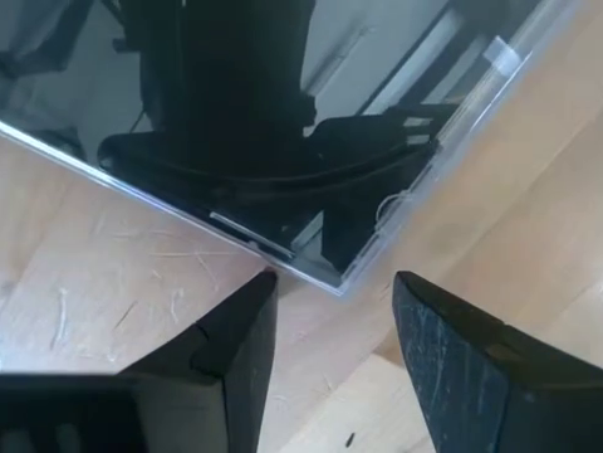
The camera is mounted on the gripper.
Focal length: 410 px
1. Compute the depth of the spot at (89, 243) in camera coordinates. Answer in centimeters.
8.3
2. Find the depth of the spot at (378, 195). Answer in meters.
0.093
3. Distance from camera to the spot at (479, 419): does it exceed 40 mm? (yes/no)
yes
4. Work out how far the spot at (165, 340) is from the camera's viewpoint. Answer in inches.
3.9
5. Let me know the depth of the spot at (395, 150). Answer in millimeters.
89
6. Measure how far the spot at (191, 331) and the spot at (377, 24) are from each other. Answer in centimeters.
6.6
